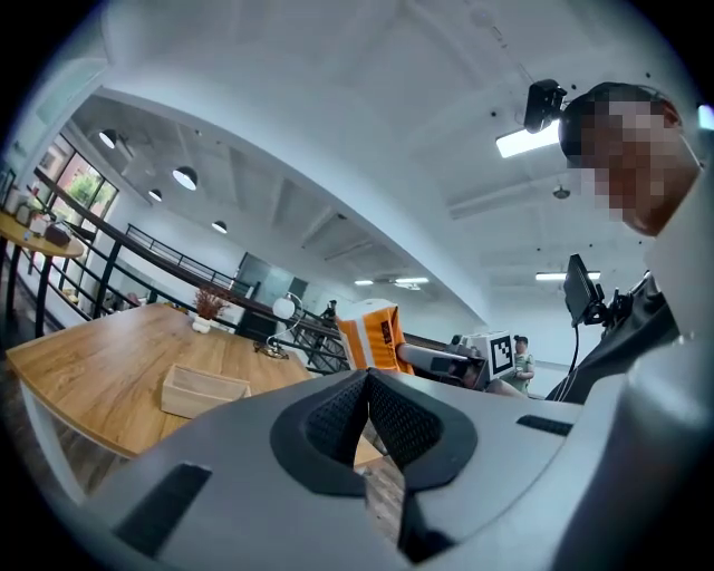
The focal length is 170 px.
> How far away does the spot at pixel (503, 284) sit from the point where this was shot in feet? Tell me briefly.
It's about 13.7 feet away.
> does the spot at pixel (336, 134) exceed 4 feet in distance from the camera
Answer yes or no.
Yes.
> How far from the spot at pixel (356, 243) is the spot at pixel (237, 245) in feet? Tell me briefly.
That's roughly 16.8 feet.
